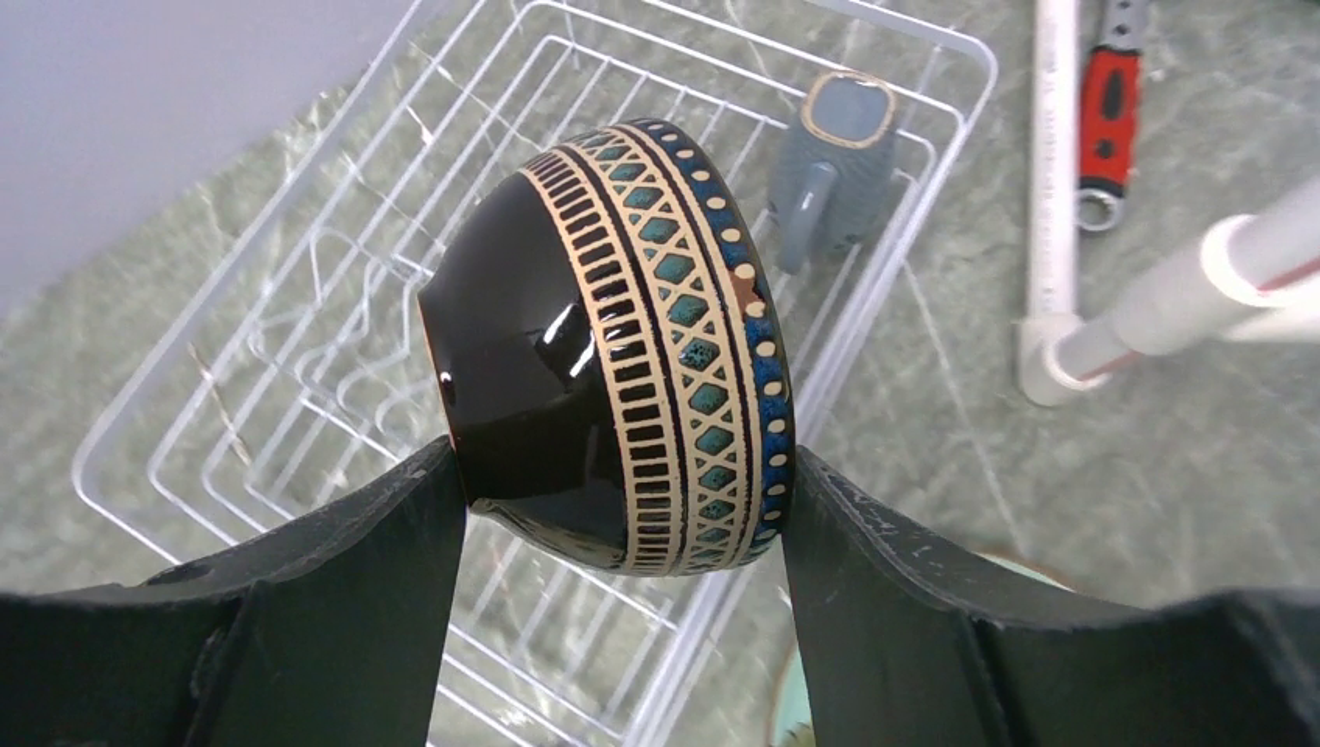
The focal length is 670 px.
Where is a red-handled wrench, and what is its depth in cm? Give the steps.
Position in the image: (1112, 84)
Edges: (1080, 112), (1134, 117)
Size in pixels = sqrt((1134 - 1080)^2 + (117 - 112)^2) = 54 px
Actual size ≈ 3.3 cm
Depth = focal length * actual size / size in pixels = 670 * 3.3 / 54 = 40.9 cm
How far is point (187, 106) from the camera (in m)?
0.464
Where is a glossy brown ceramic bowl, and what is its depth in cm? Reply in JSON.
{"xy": [603, 326], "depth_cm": 11.5}
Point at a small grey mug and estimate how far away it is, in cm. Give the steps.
Position in the image: (832, 178)
Edges: (813, 253), (858, 72)
Size in pixels = sqrt((858 - 813)^2 + (253 - 72)^2) = 187 px
Actual size ≈ 9.7 cm
Depth = focal length * actual size / size in pixels = 670 * 9.7 / 187 = 34.8 cm
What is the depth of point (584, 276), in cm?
11.7
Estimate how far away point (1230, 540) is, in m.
0.357
